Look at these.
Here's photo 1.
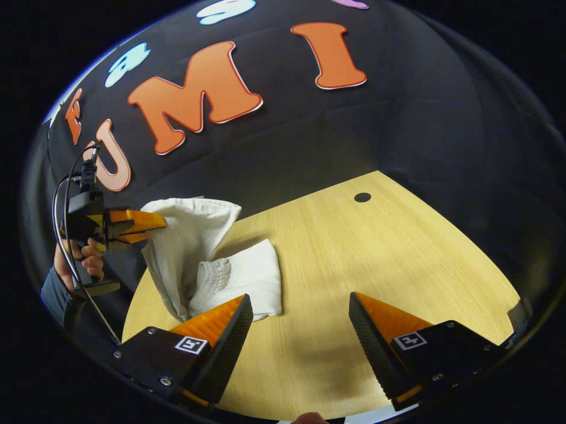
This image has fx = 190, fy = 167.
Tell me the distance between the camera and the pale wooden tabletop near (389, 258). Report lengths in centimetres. 33.3 cm.
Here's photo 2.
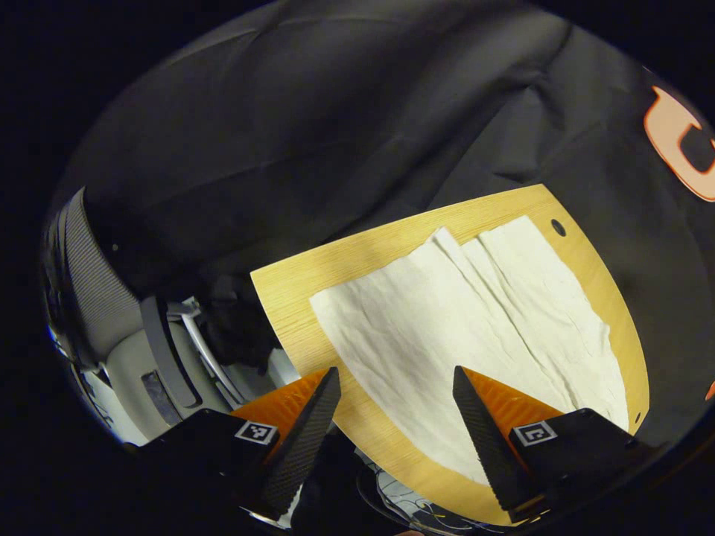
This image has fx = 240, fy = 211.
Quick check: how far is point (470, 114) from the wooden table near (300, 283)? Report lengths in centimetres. 62.5 cm.
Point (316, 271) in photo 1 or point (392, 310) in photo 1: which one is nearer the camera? Point (392, 310) in photo 1.
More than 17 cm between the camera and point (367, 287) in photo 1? Yes.
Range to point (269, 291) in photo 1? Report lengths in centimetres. 35.7 cm.
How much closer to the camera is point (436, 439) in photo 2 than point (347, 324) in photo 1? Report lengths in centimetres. 6.3 cm.
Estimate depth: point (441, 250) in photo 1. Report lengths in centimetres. 27.8 cm.
